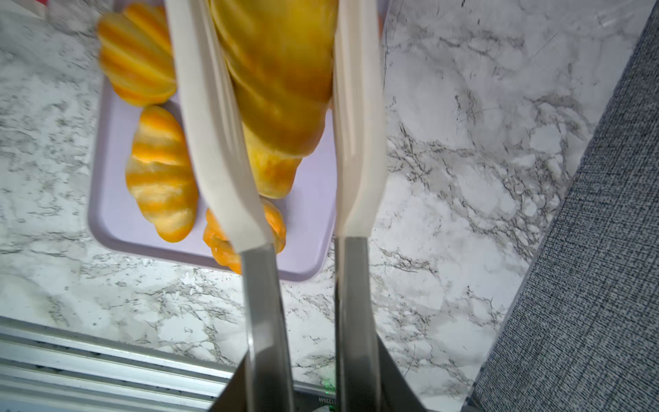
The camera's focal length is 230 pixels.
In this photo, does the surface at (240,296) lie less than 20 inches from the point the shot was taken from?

yes

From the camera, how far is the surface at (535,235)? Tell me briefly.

Approximately 14.1 inches.

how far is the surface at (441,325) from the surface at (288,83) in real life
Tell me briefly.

It's about 16.0 inches.

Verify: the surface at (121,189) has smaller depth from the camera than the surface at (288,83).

no

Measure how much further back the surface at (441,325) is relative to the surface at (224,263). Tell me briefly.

Around 4.6 inches deeper.

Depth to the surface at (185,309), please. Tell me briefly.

I'd say 11.5 inches.

